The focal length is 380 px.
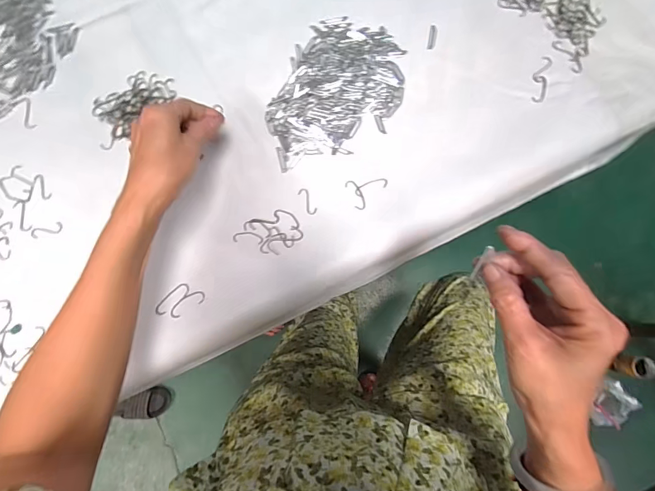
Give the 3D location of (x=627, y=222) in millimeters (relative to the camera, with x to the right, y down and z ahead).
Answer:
(1072, -83, 1362)

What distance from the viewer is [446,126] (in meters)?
0.443

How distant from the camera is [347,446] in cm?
37.0

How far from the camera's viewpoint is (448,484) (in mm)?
359

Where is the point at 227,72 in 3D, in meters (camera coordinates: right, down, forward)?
(-0.122, -0.210, 0.464)

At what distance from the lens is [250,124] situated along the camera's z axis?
17.76 inches

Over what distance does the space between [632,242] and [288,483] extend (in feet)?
4.972

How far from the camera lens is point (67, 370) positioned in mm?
277

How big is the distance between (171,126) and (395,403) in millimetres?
416

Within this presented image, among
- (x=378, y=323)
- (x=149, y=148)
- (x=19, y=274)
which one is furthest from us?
(x=378, y=323)

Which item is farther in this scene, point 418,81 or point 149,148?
point 418,81

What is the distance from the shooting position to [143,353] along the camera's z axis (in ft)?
1.338

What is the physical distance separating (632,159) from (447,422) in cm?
141.6

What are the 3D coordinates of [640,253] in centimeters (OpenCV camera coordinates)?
(101.1, 2.6, 123.5)

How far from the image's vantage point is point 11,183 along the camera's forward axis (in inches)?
17.49

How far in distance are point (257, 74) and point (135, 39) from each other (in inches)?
6.31

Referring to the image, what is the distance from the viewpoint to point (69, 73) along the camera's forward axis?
0.469m

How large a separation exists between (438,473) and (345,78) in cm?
42.6

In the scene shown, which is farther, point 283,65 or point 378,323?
point 378,323

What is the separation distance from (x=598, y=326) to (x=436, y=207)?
23.1 cm

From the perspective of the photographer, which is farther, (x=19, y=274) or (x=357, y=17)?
(x=357, y=17)

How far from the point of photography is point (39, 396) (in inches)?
10.50

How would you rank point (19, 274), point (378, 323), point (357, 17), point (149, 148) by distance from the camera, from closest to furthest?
point (149, 148) → point (19, 274) → point (357, 17) → point (378, 323)
